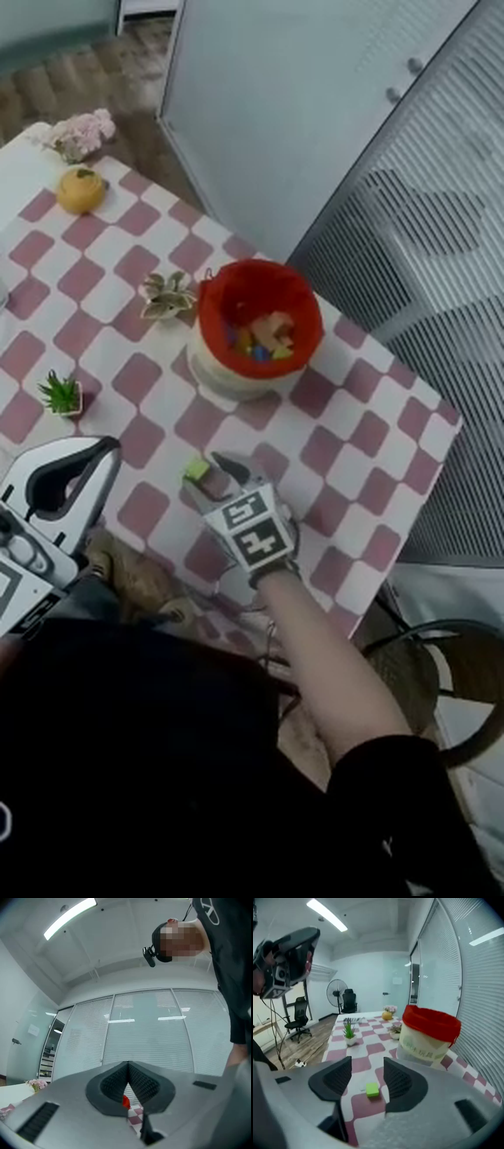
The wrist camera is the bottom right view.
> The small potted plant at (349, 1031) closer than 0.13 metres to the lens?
No.
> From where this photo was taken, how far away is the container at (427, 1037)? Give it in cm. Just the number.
16.0
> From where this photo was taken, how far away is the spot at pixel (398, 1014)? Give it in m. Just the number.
2.619
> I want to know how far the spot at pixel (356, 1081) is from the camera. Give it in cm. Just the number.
18.5
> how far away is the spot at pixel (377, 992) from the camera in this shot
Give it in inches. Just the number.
95.2
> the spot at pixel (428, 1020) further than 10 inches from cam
No.
